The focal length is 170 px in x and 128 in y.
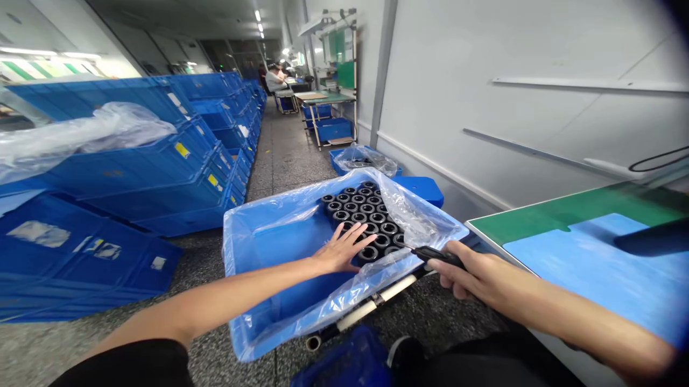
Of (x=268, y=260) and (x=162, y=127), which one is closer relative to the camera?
(x=268, y=260)

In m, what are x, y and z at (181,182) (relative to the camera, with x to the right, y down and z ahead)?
(-0.913, -0.083, 0.948)

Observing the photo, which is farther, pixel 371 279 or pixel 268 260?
pixel 268 260

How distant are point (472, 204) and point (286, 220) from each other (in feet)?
4.229

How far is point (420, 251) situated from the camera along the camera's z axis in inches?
10.23

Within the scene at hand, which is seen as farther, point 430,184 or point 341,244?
point 430,184

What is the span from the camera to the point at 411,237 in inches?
16.47

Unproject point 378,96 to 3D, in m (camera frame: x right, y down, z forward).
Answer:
(0.379, -1.315, 1.712)

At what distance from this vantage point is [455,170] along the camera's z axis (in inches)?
45.78

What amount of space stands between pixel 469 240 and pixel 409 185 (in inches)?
29.11

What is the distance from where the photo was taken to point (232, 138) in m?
1.882

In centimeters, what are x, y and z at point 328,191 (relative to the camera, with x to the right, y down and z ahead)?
(-4.7, -1.0, 58.8)

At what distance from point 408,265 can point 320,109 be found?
3349 millimetres

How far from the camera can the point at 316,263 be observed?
0.368 m

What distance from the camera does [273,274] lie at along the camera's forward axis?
30.4 cm

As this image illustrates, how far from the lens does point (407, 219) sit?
49.5 centimetres

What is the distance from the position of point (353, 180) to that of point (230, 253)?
1.503 feet

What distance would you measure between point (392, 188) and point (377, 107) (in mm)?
1767

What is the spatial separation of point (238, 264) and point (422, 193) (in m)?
1.051

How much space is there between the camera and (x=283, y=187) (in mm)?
1976

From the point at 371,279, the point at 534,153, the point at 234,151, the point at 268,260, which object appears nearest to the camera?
the point at 371,279

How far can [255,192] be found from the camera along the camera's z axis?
75.70 inches

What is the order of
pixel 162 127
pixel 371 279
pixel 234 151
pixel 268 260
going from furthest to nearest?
pixel 234 151 → pixel 162 127 → pixel 268 260 → pixel 371 279
